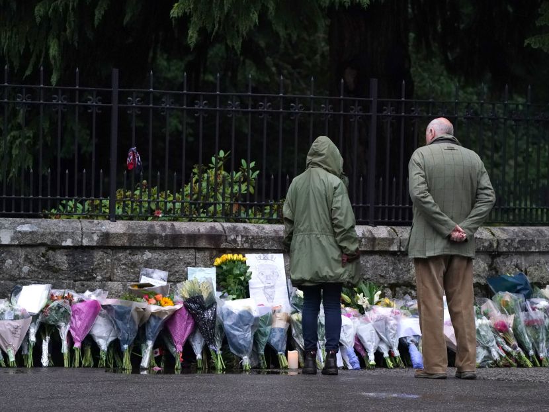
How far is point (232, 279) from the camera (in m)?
16.687
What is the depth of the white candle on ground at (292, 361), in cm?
1521.9
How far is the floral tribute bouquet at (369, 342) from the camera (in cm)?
1545.3
